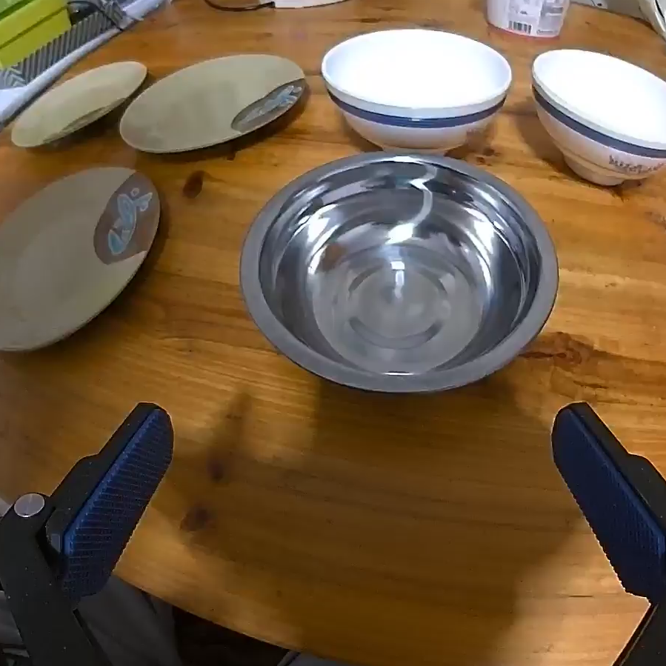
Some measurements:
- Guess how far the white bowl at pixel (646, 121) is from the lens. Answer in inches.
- 9.9 inches
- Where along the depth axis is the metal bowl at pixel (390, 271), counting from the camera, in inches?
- 8.8 inches
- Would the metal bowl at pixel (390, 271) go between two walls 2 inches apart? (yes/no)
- no
